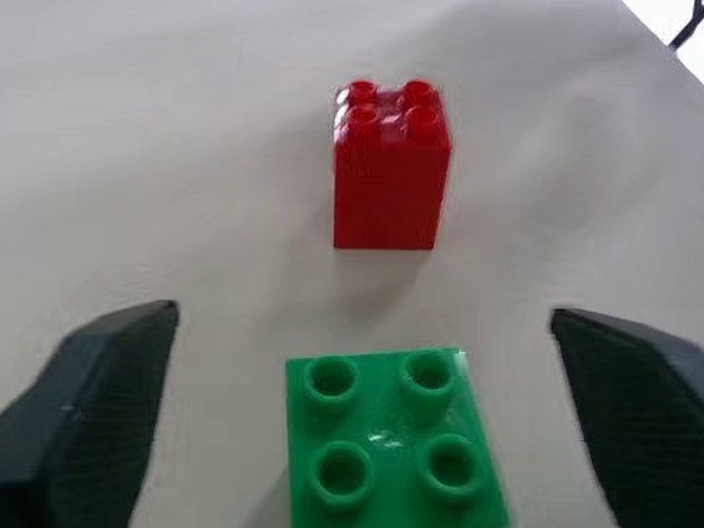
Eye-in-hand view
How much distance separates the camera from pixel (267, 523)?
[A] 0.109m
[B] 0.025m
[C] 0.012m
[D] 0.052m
[A]

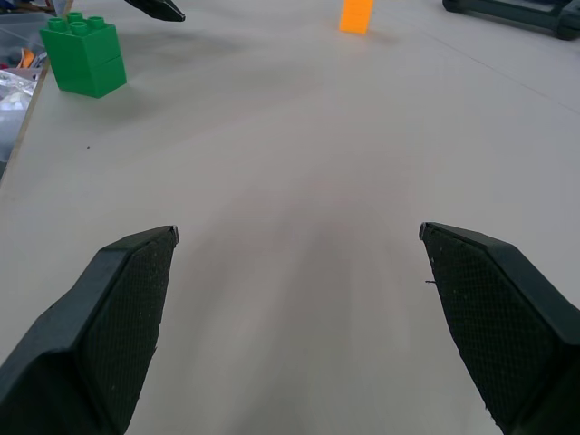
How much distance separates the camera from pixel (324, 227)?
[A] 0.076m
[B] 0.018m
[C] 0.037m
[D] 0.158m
[D]

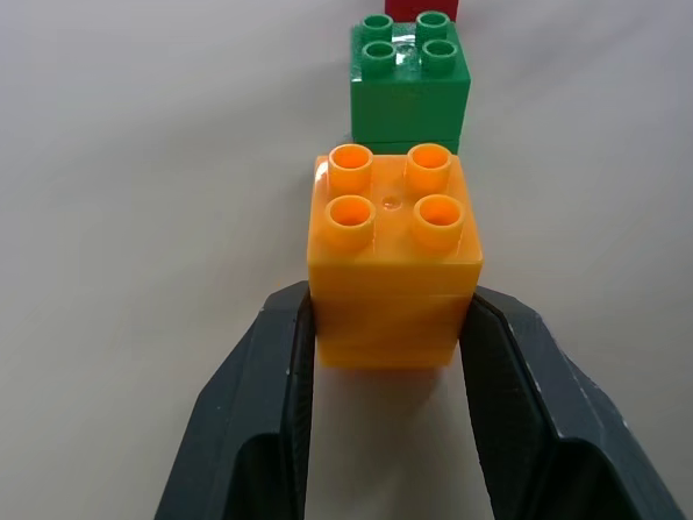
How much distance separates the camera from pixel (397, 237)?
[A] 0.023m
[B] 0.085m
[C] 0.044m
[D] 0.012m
[B]

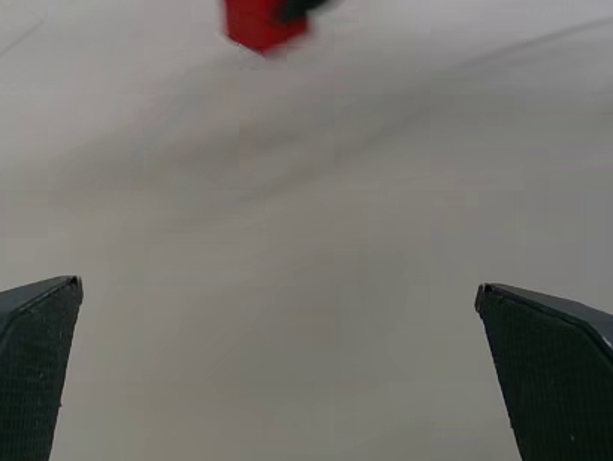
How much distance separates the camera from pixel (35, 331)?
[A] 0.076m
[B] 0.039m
[A]

